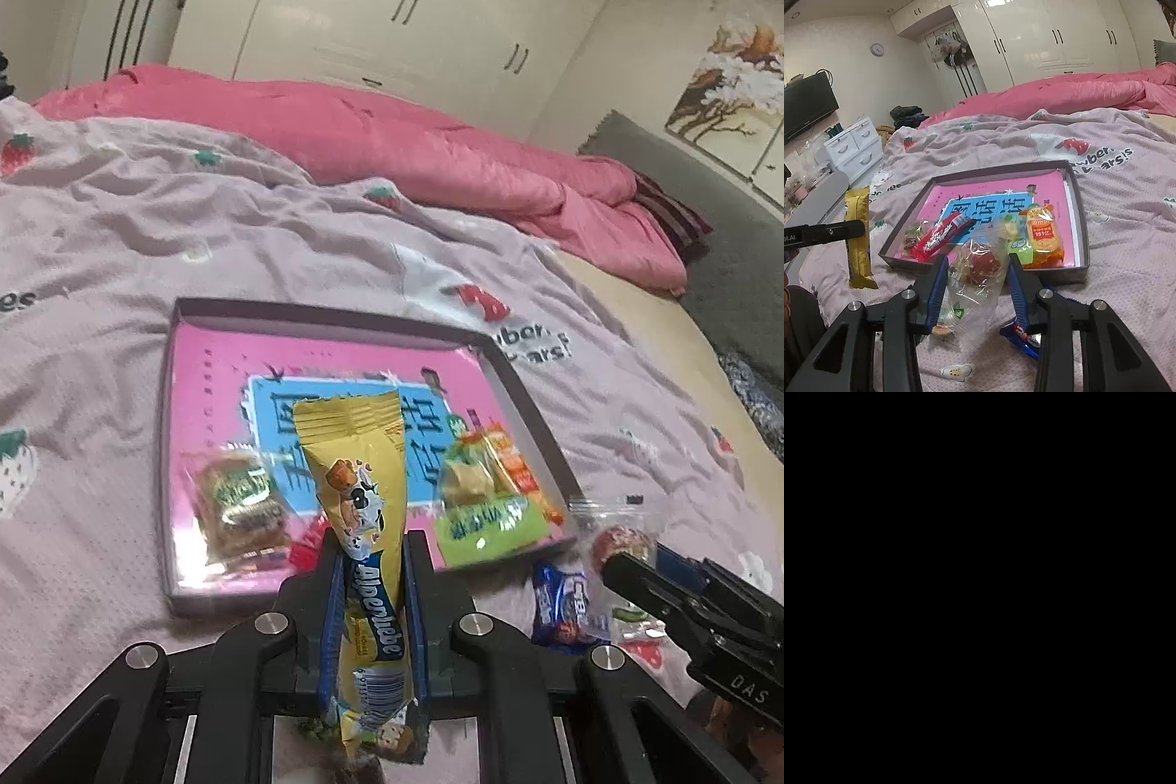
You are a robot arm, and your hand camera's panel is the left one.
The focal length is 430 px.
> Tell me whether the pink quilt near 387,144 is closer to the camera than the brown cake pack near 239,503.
No
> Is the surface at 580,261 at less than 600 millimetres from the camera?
No
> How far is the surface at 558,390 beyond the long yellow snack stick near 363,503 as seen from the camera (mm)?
349 millimetres
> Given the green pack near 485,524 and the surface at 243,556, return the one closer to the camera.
The surface at 243,556
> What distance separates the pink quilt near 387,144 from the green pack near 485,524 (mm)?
689 millimetres
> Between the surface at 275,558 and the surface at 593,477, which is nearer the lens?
The surface at 275,558
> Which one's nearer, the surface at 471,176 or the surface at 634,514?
The surface at 634,514
